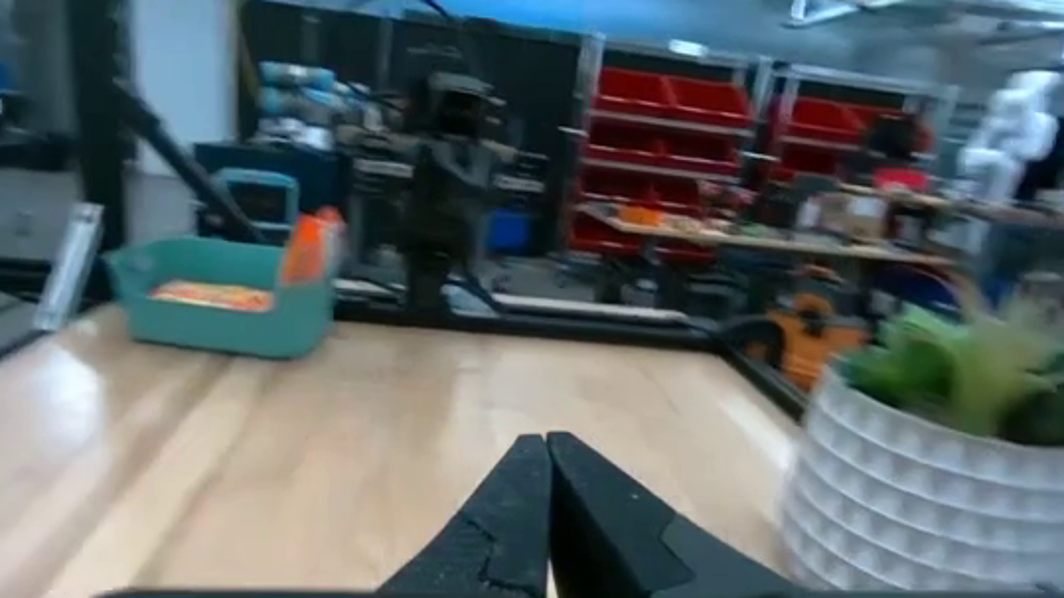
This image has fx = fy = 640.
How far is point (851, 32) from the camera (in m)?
3.508
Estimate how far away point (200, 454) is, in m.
0.400
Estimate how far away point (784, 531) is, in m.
0.384
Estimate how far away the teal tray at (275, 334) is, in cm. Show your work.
Physical span ≈ 18.3 cm
Edges: (114, 282), (331, 310)
Span in the image = √((331 − 114)² + (310 − 282)²) = 219 px
Depth = focal length × physical span ÷ span in the image = 640 × 18.3 ÷ 219 = 53.5 cm
